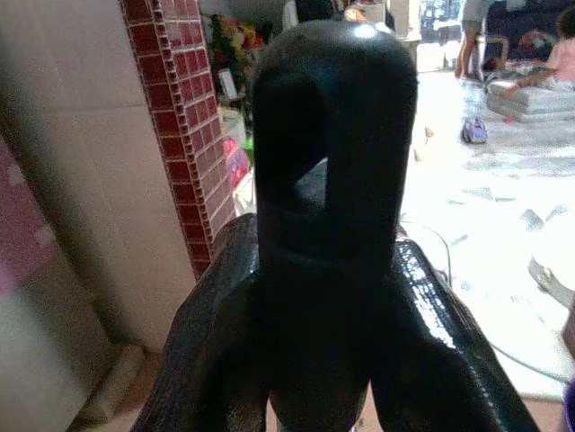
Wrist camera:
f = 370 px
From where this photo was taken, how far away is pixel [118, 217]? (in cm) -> 88.1
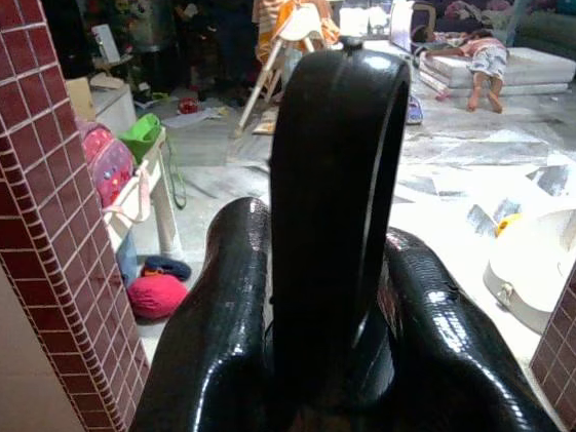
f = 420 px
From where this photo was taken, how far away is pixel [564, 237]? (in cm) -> 121.3
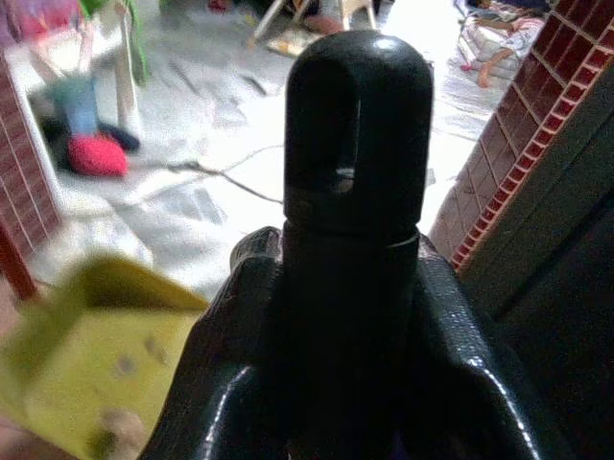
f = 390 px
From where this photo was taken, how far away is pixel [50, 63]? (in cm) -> 91.0
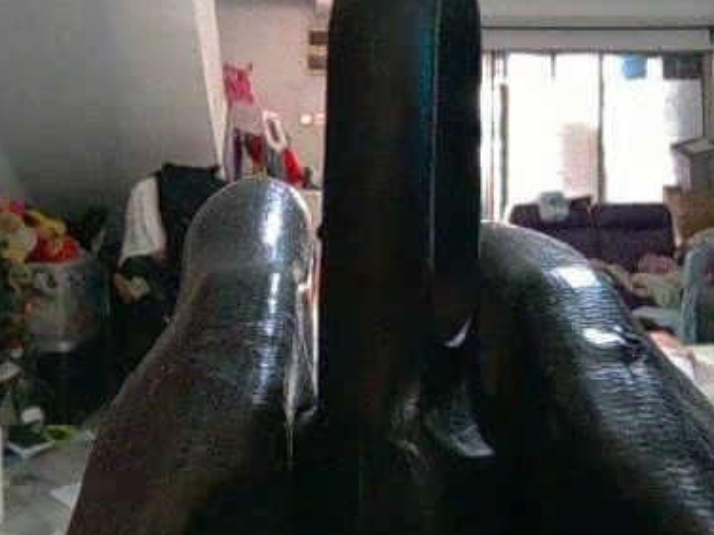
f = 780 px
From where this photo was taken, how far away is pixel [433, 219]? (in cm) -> 7.1
